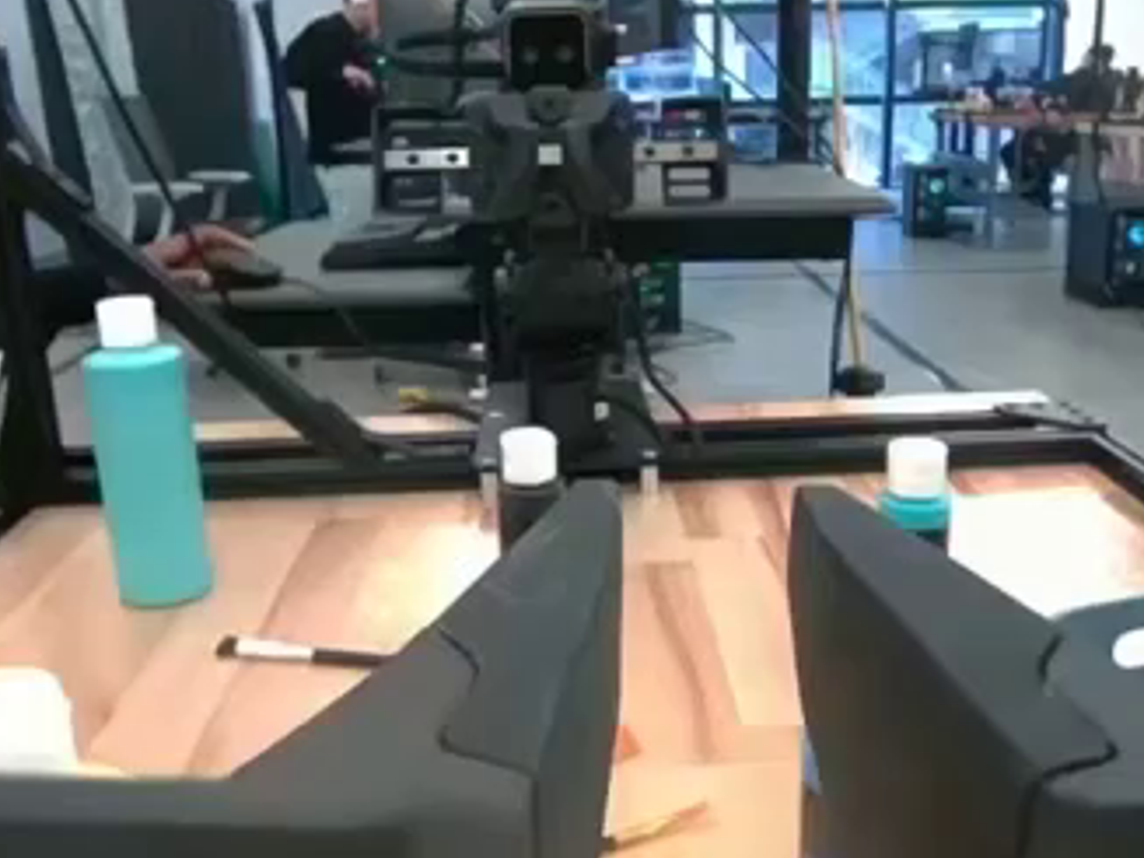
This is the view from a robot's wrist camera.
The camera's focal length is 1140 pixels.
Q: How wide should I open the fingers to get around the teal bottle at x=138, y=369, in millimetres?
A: The teal bottle at x=138, y=369: about 47 millimetres.
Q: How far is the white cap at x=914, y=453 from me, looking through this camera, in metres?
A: 0.52 metres.
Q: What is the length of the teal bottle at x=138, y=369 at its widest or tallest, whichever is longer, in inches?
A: I'd put the teal bottle at x=138, y=369 at 6 inches.
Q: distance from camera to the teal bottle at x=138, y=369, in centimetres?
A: About 56 centimetres.
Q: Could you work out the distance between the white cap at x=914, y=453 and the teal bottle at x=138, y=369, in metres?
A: My estimate is 0.38 metres.
